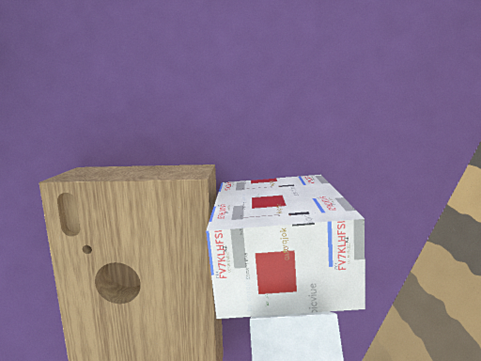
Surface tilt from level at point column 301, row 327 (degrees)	32 deg
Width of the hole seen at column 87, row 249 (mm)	7 millimeters
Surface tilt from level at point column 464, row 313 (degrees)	90 deg
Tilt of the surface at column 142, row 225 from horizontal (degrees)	0 deg
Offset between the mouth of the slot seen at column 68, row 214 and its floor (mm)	7 millimeters
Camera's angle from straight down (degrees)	13 deg
